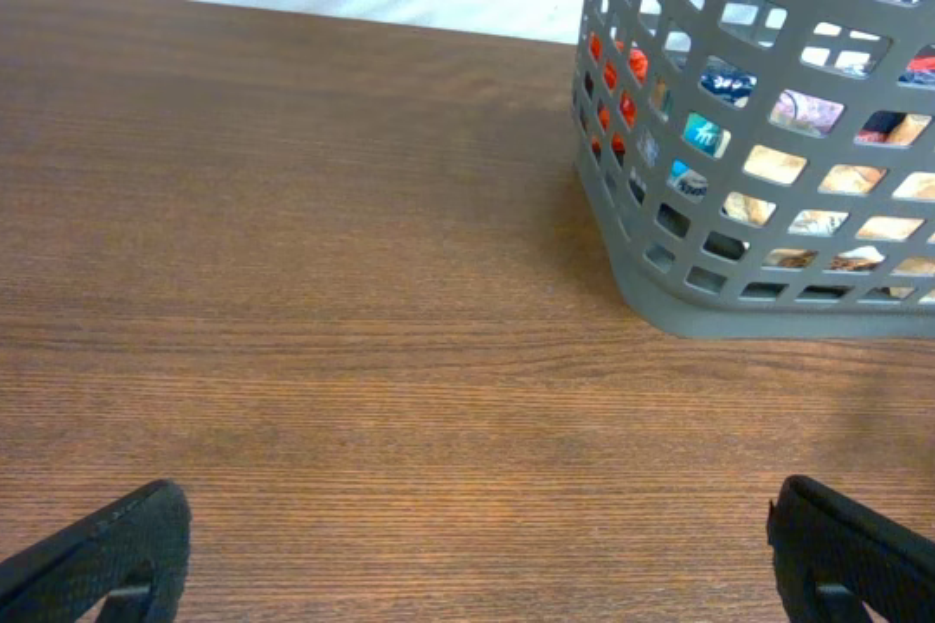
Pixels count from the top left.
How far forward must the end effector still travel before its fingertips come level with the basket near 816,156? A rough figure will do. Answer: 0.14 m
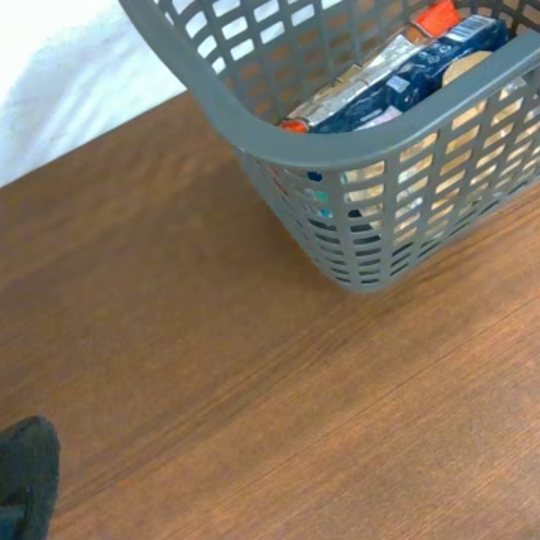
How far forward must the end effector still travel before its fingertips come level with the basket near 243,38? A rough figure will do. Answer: 0.43 m
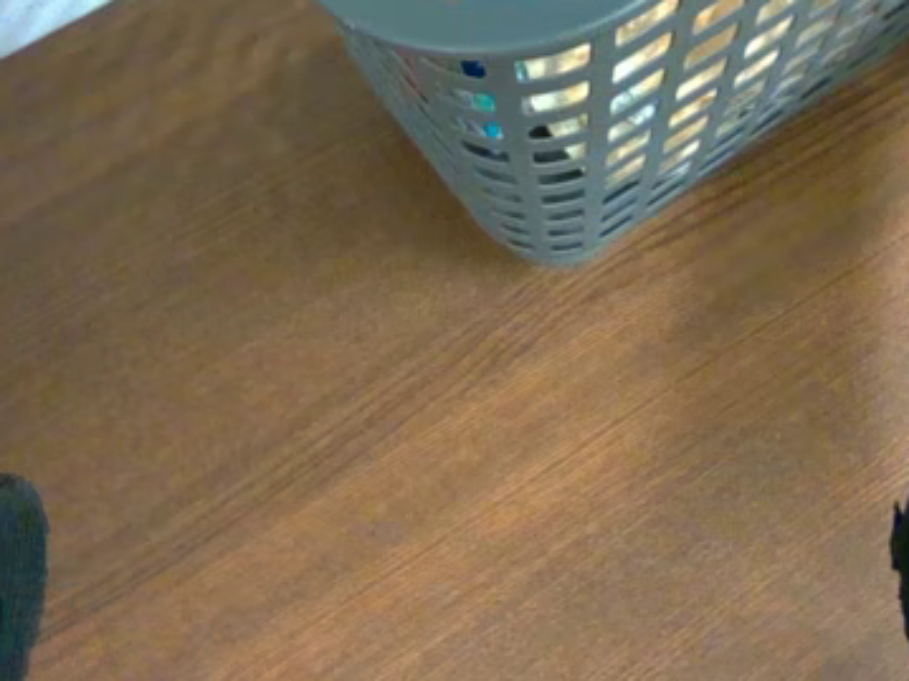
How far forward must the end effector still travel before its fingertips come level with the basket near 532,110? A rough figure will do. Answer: 0.21 m
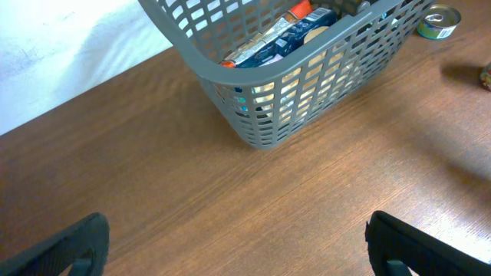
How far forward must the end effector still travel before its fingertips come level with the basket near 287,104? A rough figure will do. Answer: 0.24 m
